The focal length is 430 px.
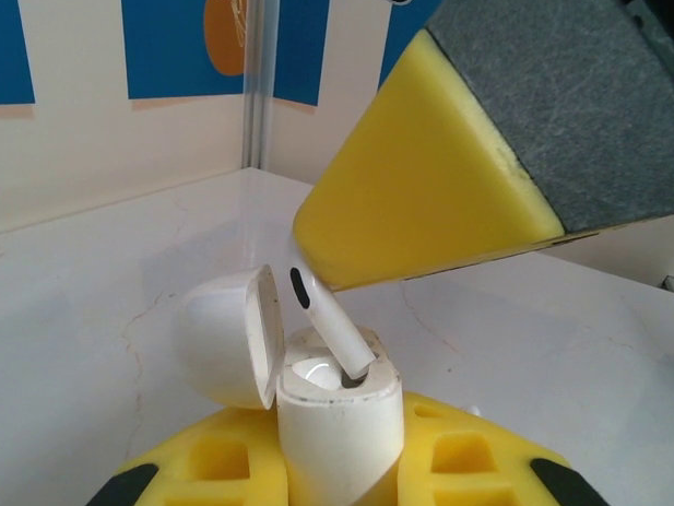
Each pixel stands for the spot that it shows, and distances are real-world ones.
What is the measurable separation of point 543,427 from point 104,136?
60.5 centimetres

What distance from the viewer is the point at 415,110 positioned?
0.06 meters

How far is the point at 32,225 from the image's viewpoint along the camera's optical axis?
51.3 centimetres

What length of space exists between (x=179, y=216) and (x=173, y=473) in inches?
21.47

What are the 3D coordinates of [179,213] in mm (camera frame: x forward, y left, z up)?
(578, 212, 53)

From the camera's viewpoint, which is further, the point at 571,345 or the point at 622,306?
the point at 622,306

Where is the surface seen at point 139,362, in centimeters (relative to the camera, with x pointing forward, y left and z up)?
(32.1, 14.9, -8.2)

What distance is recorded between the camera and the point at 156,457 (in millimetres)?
64

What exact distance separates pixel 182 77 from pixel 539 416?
0.65 meters

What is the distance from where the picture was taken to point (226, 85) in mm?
749

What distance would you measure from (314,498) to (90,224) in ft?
1.77

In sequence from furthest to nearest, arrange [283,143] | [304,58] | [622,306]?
1. [283,143]
2. [304,58]
3. [622,306]

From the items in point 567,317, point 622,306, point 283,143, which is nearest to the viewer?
point 567,317

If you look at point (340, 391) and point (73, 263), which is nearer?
point (340, 391)

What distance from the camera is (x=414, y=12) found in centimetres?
65.7

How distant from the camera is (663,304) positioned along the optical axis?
0.53 meters

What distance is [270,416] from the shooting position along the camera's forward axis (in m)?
0.07

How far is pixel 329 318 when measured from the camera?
0.249 ft

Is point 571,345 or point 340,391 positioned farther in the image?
point 571,345

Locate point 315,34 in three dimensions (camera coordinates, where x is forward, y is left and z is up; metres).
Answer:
(0.738, 0.038, 0.377)

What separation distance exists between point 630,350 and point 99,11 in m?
0.71

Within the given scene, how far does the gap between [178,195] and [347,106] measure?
1.076ft

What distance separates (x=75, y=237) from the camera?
0.48 m
